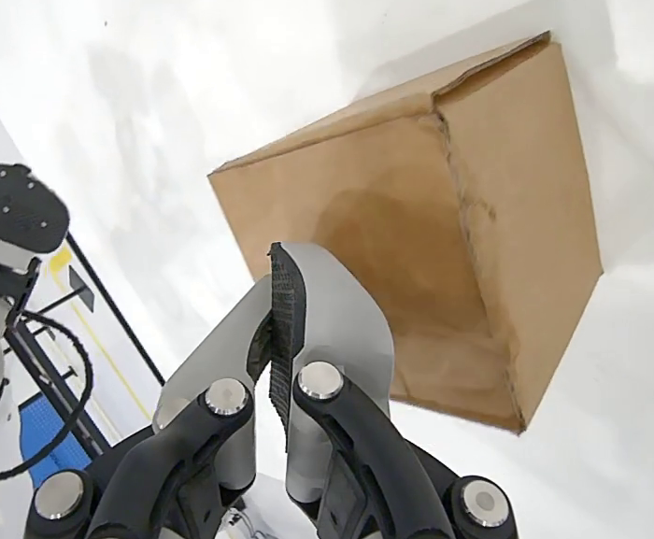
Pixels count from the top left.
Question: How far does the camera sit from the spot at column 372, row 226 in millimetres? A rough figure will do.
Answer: The camera is 114 millimetres from the spot at column 372, row 226.

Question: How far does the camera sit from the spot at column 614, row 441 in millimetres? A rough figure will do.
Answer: Its depth is about 198 millimetres.

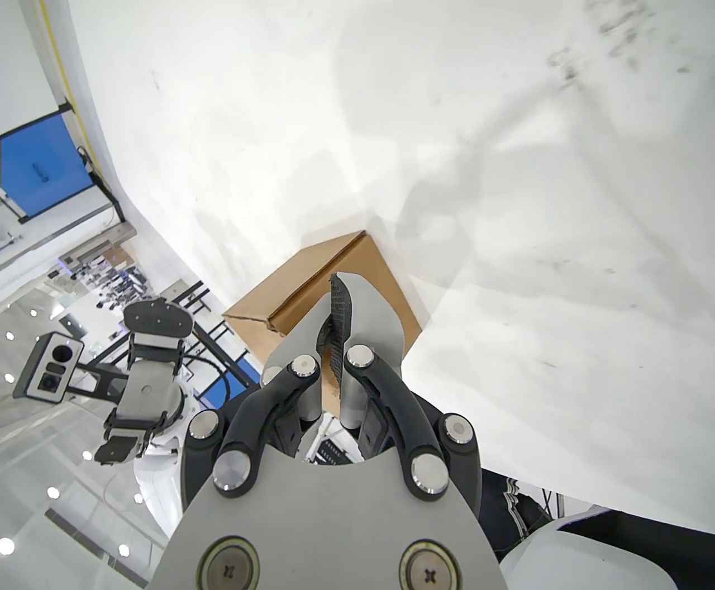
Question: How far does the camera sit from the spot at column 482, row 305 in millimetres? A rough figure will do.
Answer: The camera is 140 millimetres from the spot at column 482, row 305.

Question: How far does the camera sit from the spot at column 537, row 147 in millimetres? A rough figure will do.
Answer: Its depth is about 81 millimetres.

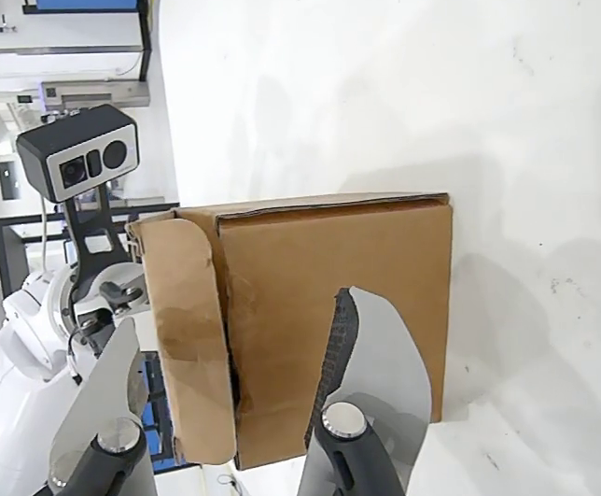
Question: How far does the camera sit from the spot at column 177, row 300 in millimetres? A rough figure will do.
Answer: The camera is 123 millimetres from the spot at column 177, row 300.

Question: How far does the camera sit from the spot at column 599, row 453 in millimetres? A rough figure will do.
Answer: Its depth is about 114 millimetres.

